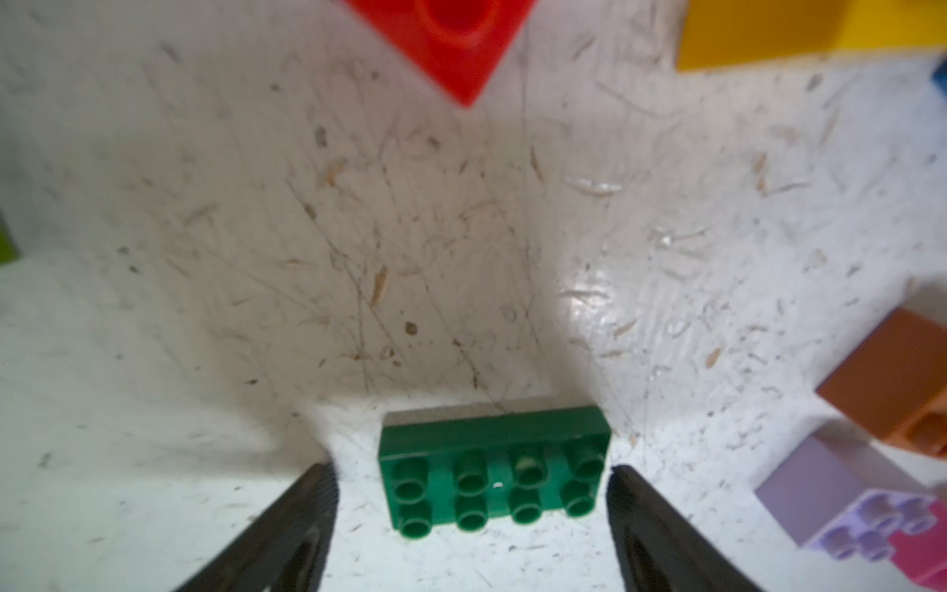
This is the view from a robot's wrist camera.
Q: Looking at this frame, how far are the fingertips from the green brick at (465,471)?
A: Distance from the claw tips to the green brick at (465,471) is estimated at 1.3 cm.
